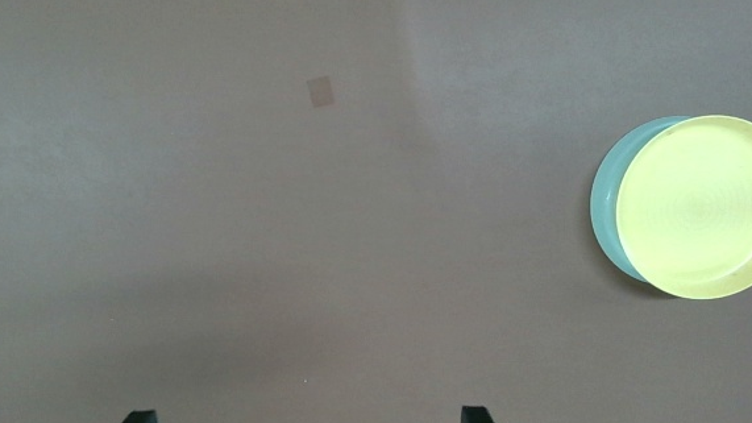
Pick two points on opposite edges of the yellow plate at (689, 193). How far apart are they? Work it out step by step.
Real size ≈ 18.3 cm
Opposite edges: (688, 120), (688, 297)
Size in pixels = 297 - 120 = 177 px
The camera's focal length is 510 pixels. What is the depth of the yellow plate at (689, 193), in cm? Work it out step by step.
Distance from the camera = focal length * real size / size in pixels = 510 * 18.3 / 177 = 52.7 cm
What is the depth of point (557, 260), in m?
0.551
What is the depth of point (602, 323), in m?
0.557
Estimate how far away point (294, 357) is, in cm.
57.0
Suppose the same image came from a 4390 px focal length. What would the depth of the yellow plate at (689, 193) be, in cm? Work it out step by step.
Distance from the camera = focal length * real size / size in pixels = 4390 * 18.3 / 177 = 453.9 cm
